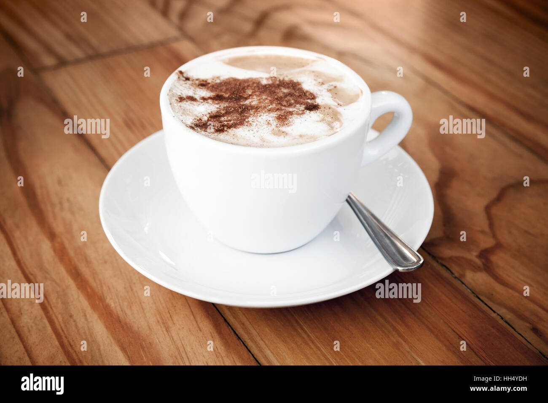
Measured point to point, the white coffee cup near (250, 169) and the white saucer near (241, 273) are 5.5 cm apart.
Comparing the real dimensions of the cup rim and the white saucer, the bigger is the white saucer.
The white saucer appears at a camera distance of 33.8 cm.
